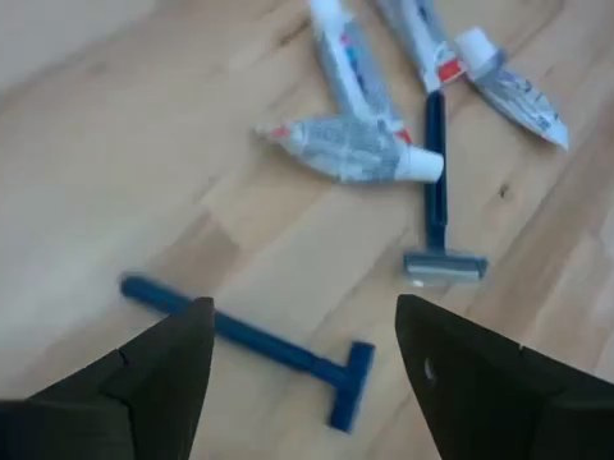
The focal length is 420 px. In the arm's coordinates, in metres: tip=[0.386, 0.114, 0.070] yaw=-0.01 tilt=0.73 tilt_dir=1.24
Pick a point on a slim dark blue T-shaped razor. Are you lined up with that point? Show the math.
Slim dark blue T-shaped razor: at (269, 348)
Where the gripper would land if lowered straight down: (248, 335)
Error right in the picture ≈ 0.009 m
Error up in the picture ≈ -0.005 m
Picture right, in the arm's axes = (cos(yaw), sin(yaw)) = (cos(-0.01), sin(-0.01)) = (1.000, -0.010)
Picture up, in the arm's axes = (-sin(yaw), cos(yaw)) = (0.010, 1.000)
Move = error right × picture right + error up × picture up = 0.009 × (1.000, -0.010) + (-0.005) × (0.010, 1.000) = (0.009, -0.005) m
Target = tip + move = (0.386, 0.114) + (0.009, -0.005) = (0.395, 0.109) m
Length of the move = √(0.009² + (-0.005)²) = 0.010 m
Lined up (within 0.02 m)? 0.010 < 0.02, so yes
